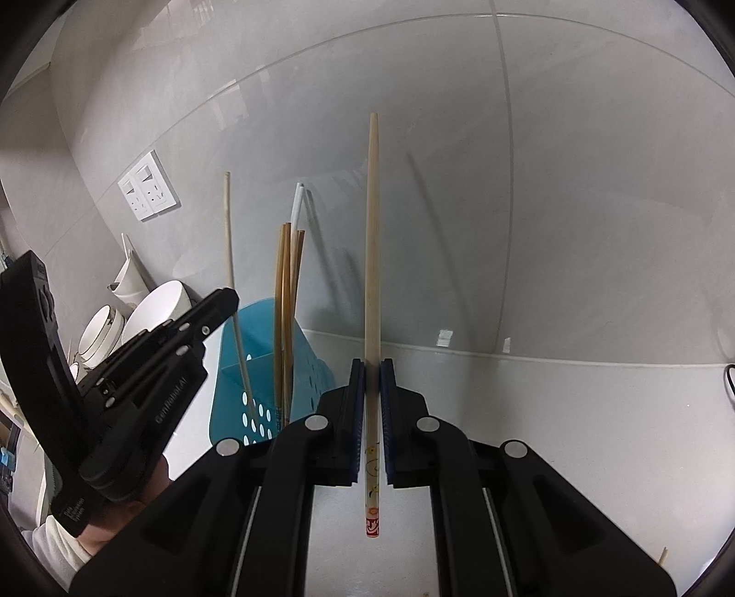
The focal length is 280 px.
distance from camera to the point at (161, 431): 8 cm
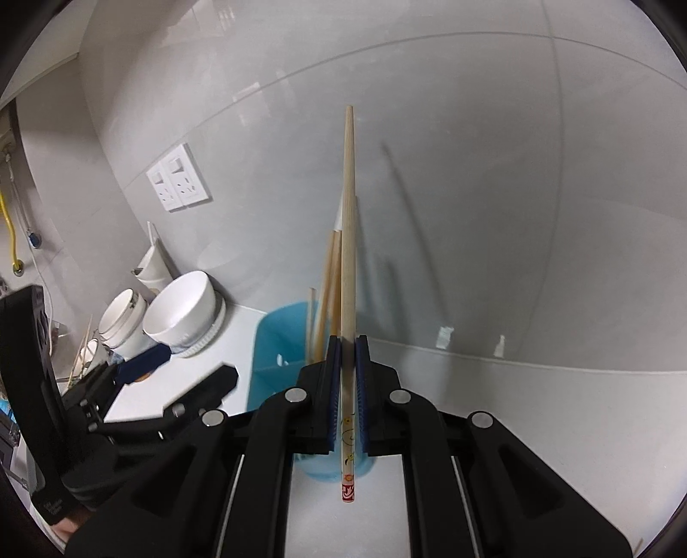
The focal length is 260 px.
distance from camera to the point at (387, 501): 20 cm
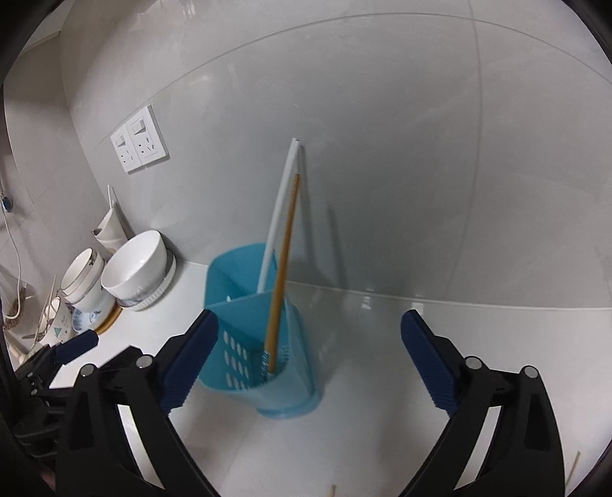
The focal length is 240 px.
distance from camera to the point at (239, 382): 21 cm
